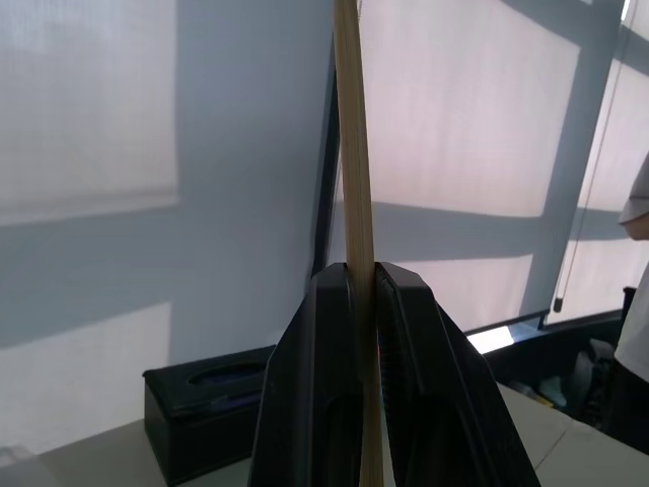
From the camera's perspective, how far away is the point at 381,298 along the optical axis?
3.32 inches

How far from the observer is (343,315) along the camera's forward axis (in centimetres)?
7.2

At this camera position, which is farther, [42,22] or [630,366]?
[630,366]

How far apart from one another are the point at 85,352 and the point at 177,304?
0.170 meters

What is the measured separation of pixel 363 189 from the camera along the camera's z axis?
0.300 ft

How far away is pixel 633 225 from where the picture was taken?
35.55 inches

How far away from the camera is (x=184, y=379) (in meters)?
0.496

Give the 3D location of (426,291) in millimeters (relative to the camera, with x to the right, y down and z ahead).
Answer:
(20, 9, 78)

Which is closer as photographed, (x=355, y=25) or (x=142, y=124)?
(x=355, y=25)

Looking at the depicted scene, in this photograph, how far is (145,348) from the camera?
73.9cm

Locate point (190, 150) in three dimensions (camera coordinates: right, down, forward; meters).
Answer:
(-0.238, -0.174, 0.718)

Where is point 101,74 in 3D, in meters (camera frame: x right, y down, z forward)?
(-0.335, -0.263, 0.602)

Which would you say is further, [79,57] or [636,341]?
[636,341]

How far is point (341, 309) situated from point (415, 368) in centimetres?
1.7

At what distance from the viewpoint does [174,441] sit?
1.432 feet

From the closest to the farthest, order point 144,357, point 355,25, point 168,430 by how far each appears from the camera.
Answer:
point 355,25
point 168,430
point 144,357

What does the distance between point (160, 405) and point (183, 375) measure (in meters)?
0.058

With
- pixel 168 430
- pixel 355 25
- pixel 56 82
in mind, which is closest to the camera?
pixel 355 25

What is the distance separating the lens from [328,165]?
0.921 m

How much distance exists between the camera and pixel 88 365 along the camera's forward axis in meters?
0.671

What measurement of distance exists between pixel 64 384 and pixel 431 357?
76.0cm

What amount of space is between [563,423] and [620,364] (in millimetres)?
374
